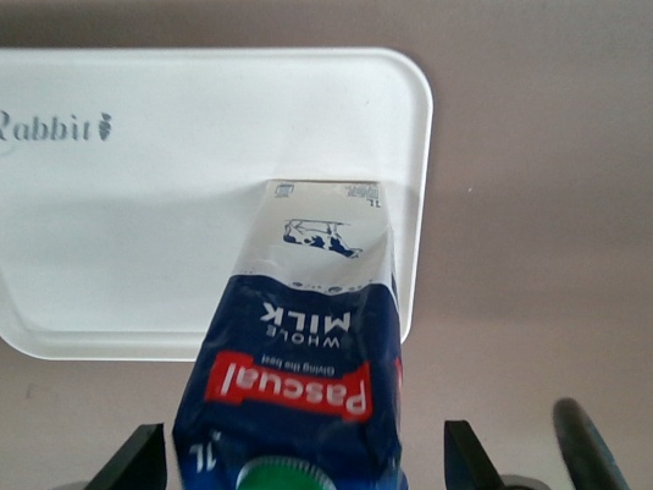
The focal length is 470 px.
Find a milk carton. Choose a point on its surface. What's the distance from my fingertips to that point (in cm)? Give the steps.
Where the fingertips would meet: pixel (304, 429), depth ≈ 16.4 cm
Milk carton: pixel (310, 365), depth ≈ 15.6 cm
Ahead = object depth - fingertip depth = 15.6 - 16.4 = -0.8 cm
Right of the fingertips ≈ 0.2 cm
Down from the fingertips ≈ -2.4 cm
Distance = √(ahead² + right² + down²) = √((-0.8)² + 0.2² + (-2.4)²) = 2.5 cm
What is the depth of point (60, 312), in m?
0.35
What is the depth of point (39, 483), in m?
0.46
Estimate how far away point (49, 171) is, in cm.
29.6
